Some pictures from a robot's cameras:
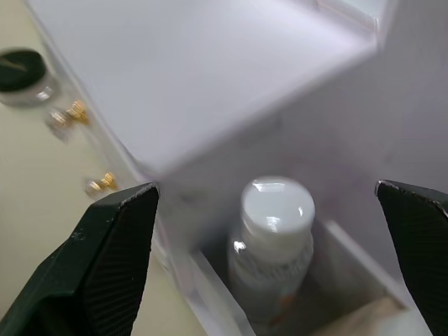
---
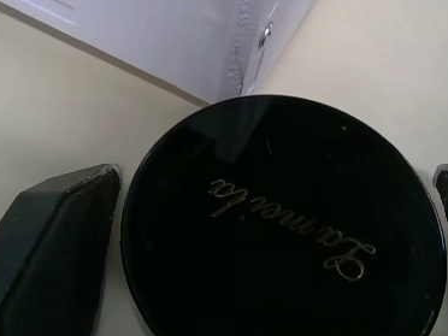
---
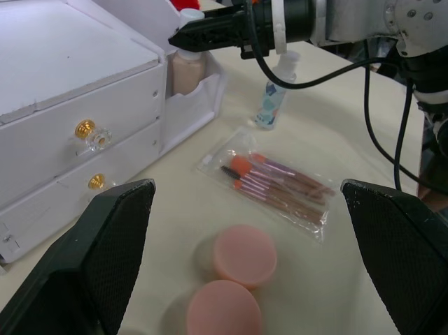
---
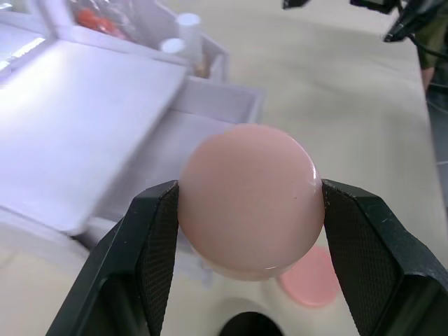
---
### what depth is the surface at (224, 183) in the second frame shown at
8.0 cm

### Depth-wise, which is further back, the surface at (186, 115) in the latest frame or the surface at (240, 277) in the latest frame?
the surface at (186, 115) in the latest frame

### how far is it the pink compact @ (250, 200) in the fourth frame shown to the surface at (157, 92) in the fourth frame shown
14.5 cm

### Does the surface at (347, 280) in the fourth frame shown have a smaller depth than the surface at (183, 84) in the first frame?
yes

